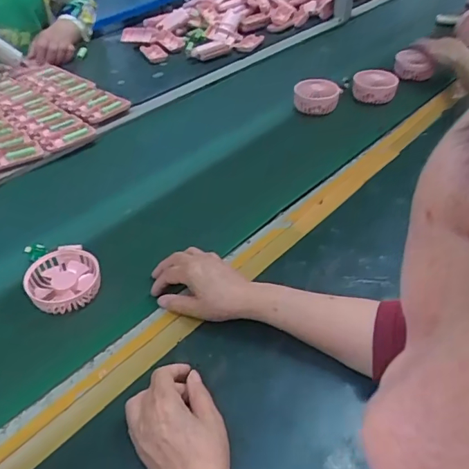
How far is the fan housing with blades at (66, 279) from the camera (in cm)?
61.0
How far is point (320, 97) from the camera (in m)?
0.928
